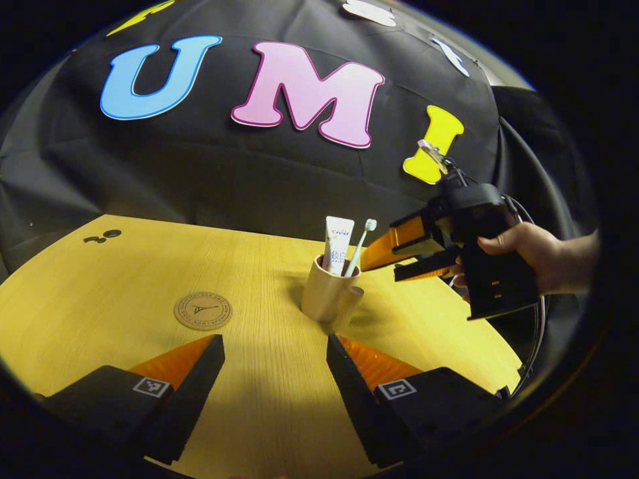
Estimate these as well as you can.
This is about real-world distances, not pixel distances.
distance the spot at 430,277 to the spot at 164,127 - 34.4 inches.
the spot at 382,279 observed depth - 19.9 inches.
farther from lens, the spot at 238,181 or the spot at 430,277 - The spot at 430,277.
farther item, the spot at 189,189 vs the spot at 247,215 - The spot at 247,215.
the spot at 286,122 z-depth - 17.2 inches.
